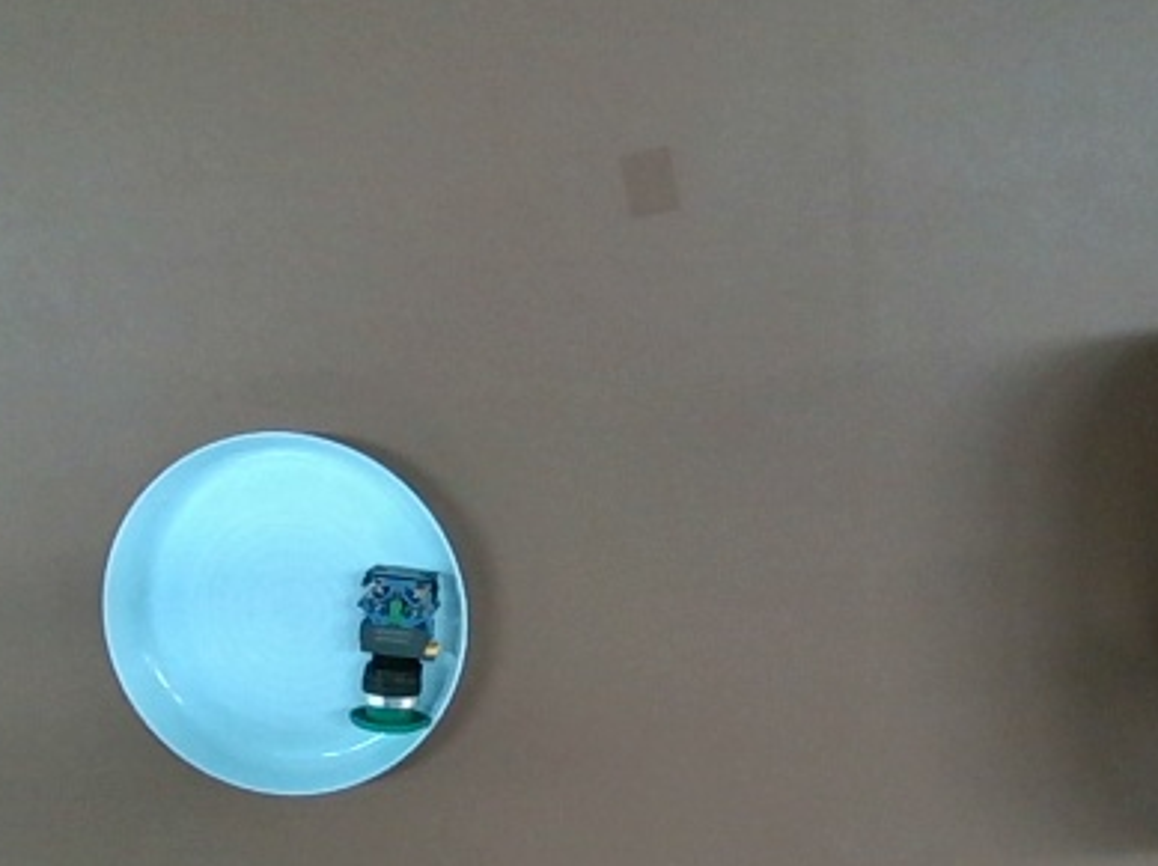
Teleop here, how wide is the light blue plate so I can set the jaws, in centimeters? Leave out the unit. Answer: 18.2
